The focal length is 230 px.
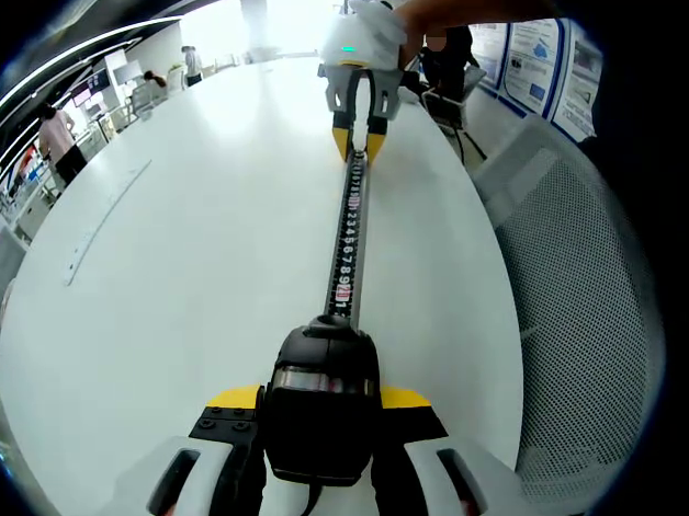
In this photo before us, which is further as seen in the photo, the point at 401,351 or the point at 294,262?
the point at 294,262

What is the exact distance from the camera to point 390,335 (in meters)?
0.166

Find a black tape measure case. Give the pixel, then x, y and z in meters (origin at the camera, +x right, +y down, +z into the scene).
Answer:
(322,403), at (-0.007, 0.050, 0.069)

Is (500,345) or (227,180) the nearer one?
(500,345)

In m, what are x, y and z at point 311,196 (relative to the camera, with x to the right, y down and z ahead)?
(-0.036, -0.068, 0.250)

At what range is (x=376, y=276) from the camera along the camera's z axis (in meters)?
0.195

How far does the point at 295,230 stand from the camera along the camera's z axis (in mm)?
220

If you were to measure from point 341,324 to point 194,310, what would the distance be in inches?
5.68

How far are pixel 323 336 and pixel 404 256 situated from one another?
0.135 m

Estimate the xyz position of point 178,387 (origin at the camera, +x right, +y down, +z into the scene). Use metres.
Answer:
(-0.131, 0.101, 0.128)

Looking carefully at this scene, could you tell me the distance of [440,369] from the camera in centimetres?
15.0

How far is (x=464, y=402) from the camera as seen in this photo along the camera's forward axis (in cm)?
13.4

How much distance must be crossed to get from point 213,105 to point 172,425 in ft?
2.534

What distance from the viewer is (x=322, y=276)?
193 millimetres

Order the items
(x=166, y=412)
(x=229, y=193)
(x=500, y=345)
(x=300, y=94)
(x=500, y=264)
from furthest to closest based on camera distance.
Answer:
(x=300, y=94), (x=229, y=193), (x=500, y=264), (x=500, y=345), (x=166, y=412)

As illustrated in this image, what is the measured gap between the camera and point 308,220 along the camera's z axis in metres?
0.228

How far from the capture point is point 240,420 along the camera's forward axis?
0.064 m

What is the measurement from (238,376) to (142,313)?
0.127 metres
